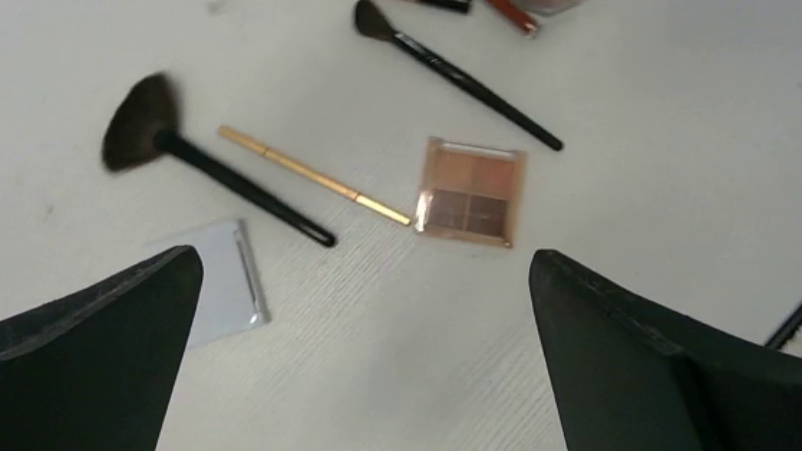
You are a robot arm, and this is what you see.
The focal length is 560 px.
end effector to the brown palette at (474, 193) axial ... 163 millimeters
gripper lateral delta to the brown palette at (474, 193) ... 65 millimeters right
